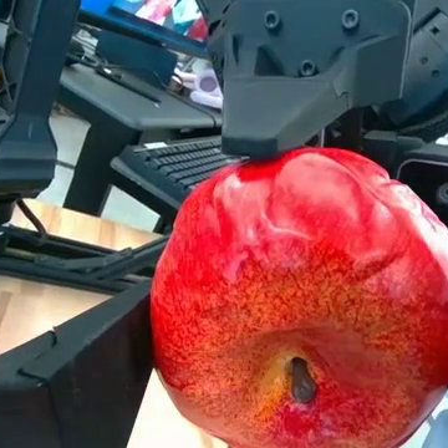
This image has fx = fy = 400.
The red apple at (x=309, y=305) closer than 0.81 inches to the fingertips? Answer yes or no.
no
